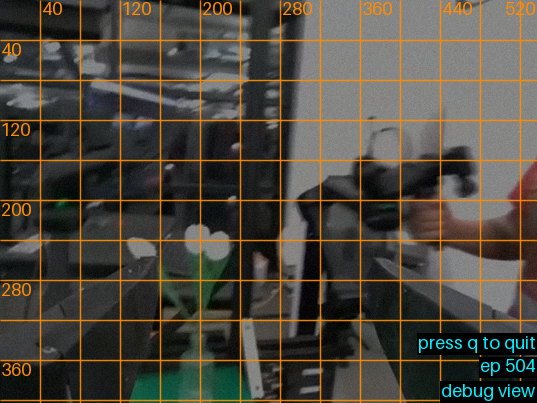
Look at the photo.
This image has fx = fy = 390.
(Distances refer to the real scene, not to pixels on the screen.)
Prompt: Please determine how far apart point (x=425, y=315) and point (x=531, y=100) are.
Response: I get 10.9 feet.

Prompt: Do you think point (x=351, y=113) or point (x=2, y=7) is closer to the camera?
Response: The nearer one is point (x=2, y=7).

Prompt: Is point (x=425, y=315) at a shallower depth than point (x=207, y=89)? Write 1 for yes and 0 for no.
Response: 1

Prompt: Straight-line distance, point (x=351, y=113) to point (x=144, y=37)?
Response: 6.4 feet

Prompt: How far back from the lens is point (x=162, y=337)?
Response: The camera is 2.5 feet from point (x=162, y=337).

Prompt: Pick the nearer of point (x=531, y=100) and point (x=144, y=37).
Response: The closer one is point (x=531, y=100).

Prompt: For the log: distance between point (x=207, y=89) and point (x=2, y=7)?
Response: approx 5.6 feet

